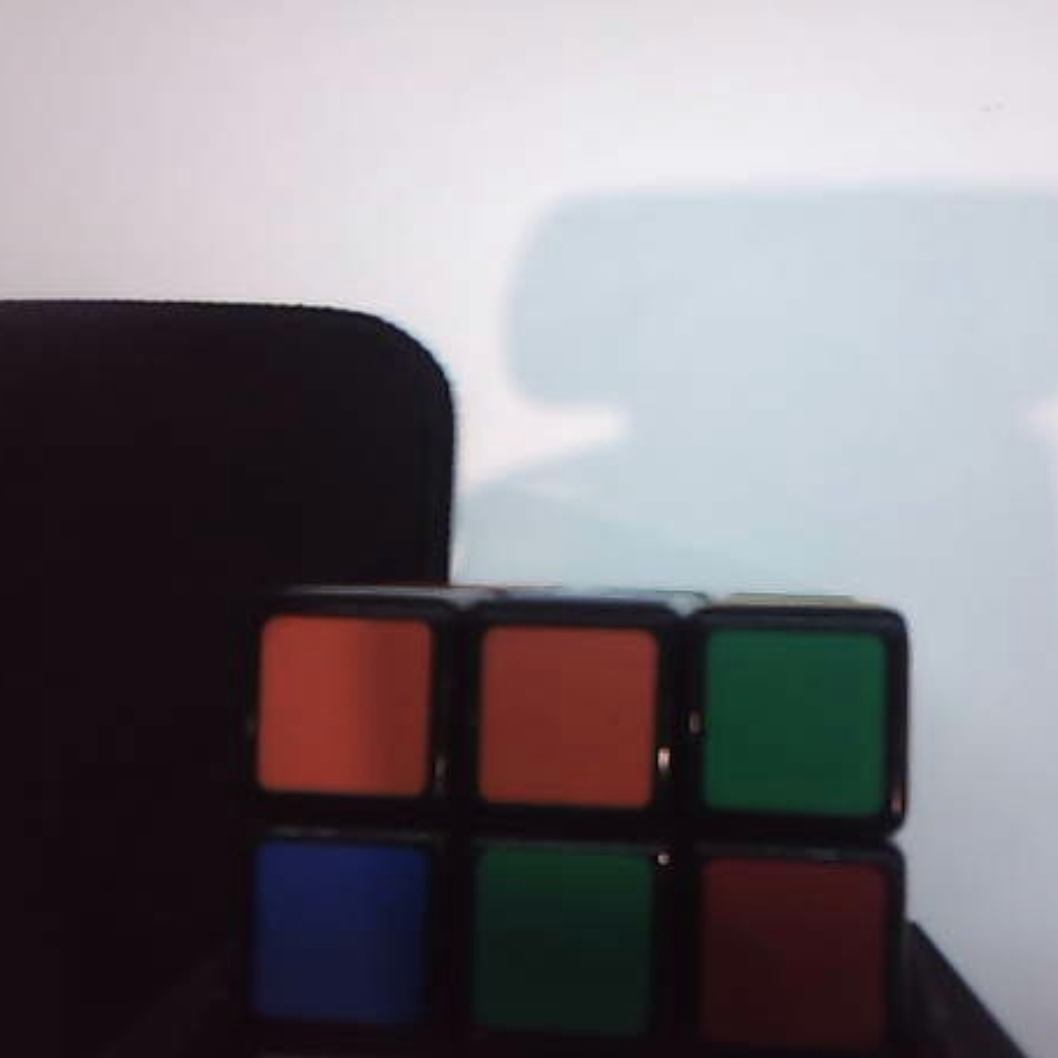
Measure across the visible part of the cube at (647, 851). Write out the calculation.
Actual size: about 5.5 cm
Endpoints: (254, 851), (898, 851)
Size in pixels = 898 - 254 = 644 px
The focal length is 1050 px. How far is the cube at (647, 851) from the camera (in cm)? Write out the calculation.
Depth = focal length * actual size / size in pixels = 1050 * 5.5 / 644 = 9.0 cm
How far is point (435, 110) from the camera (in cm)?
15.1
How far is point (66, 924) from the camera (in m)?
0.149
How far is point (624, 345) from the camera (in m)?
0.149
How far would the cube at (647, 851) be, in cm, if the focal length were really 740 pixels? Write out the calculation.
Depth = focal length * actual size / size in pixels = 740 * 5.5 / 644 = 6.3 cm
